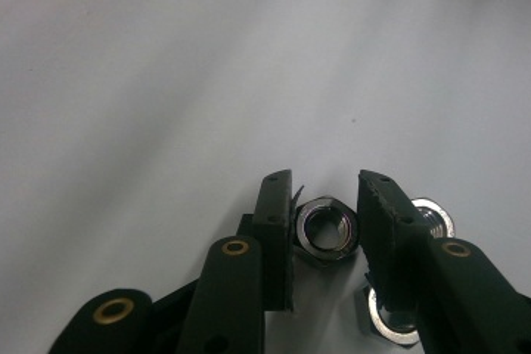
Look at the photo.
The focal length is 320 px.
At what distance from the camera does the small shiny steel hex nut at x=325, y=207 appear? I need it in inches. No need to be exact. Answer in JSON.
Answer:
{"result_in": 4}
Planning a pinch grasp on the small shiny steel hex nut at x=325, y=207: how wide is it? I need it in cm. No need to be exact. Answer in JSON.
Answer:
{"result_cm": 2}
